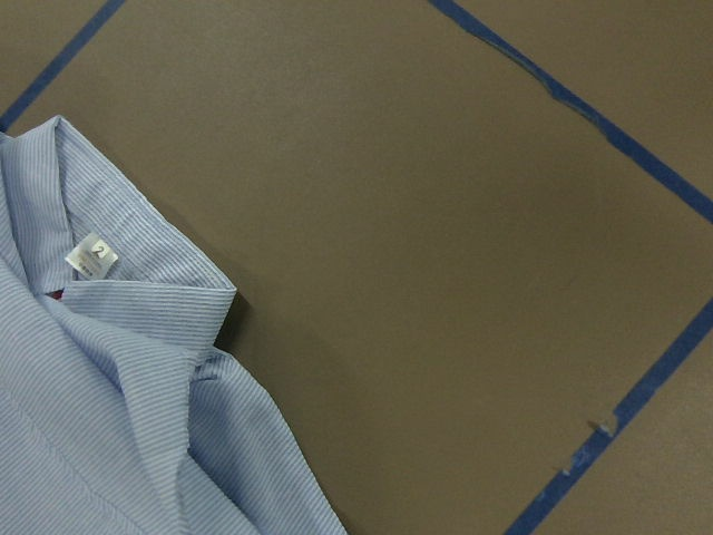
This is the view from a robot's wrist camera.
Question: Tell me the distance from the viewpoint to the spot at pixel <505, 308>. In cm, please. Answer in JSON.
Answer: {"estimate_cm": 28}

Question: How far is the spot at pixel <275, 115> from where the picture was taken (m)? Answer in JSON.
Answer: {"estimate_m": 0.31}

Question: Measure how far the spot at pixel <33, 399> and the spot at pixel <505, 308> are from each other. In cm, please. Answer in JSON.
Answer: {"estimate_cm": 26}

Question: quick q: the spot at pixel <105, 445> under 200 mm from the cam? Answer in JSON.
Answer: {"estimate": false}

